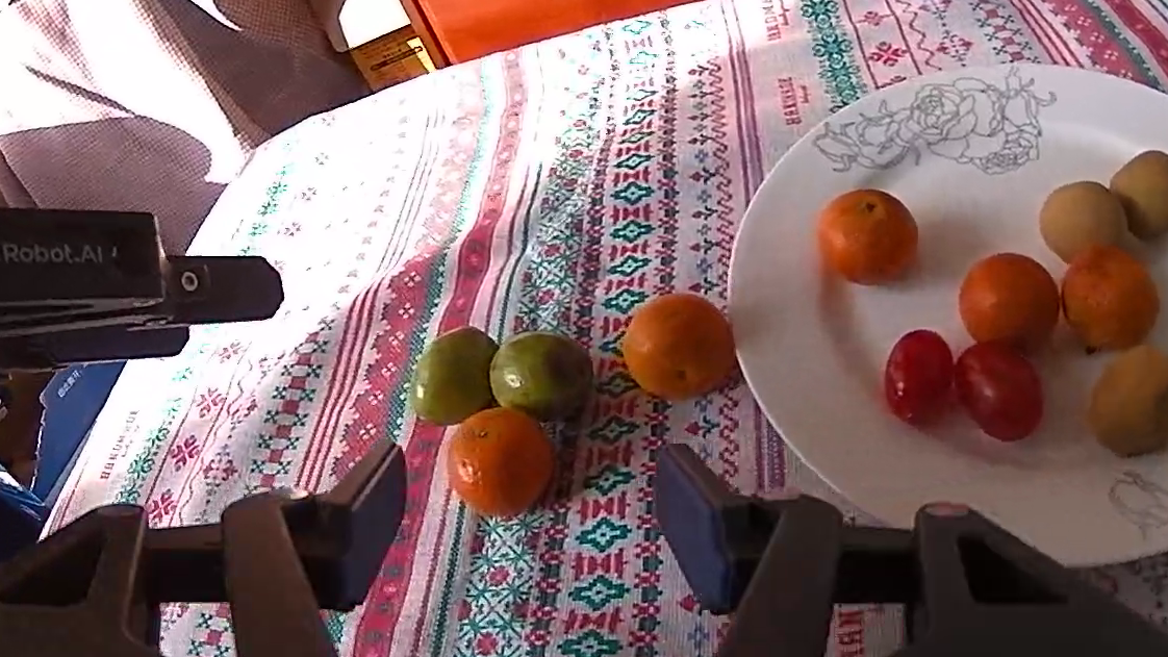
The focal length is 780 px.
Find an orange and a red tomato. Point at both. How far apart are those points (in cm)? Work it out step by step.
Orange: pixel (677, 346), depth ~ 22.2 cm
Red tomato: pixel (1000, 387), depth ~ 17.1 cm
Gap across the image ~ 7.9 cm
Depth gap = 22.2 - 17.1 = 5.1 cm
Total distance = sqrt(gap across the image**2 + depth gap**2) = sqrt(7.9**2 + 5.1**2) = 9.4 cm
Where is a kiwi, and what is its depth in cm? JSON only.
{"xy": [1139, 397], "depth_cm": 14.4}
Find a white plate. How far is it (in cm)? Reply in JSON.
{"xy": [971, 148], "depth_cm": 25.1}
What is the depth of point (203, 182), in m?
0.628
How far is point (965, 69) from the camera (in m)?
0.267
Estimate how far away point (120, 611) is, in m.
0.062
